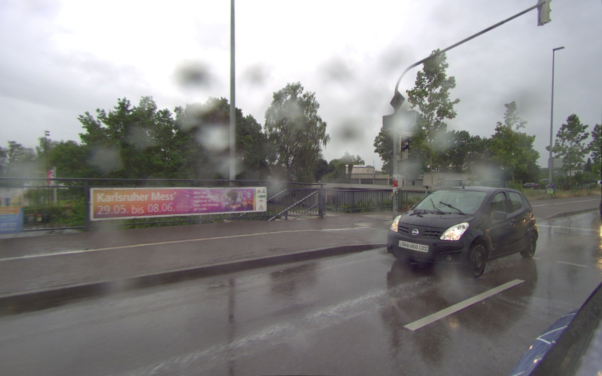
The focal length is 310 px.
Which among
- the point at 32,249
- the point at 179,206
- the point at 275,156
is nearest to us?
the point at 32,249

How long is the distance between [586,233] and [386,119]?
7.35 meters

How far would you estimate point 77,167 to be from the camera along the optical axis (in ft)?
109

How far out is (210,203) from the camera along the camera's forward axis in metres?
9.46

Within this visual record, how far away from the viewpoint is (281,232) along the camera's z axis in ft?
26.3

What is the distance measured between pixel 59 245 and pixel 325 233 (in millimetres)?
5826

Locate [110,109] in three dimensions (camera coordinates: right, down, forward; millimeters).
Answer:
(-18192, -7002, 30325)

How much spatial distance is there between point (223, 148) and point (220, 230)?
2899 cm

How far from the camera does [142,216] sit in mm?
8410

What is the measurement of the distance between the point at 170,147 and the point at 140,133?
4275mm

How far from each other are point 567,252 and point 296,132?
33865mm

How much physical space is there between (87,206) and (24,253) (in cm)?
218

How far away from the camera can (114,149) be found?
1225 inches

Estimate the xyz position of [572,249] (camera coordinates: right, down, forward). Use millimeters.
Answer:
(6180, 1409, 6994)

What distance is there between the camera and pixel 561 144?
3237 centimetres

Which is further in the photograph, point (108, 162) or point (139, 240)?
point (108, 162)

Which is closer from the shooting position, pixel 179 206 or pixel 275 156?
pixel 179 206

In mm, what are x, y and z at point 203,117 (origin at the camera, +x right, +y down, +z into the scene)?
(-10887, -7513, 36143)

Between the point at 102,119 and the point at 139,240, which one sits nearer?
the point at 139,240

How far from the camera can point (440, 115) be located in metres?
17.6

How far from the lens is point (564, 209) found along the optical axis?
15.6 m

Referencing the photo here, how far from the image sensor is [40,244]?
6235 millimetres

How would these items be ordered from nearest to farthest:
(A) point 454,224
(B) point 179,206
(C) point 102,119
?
1. (A) point 454,224
2. (B) point 179,206
3. (C) point 102,119
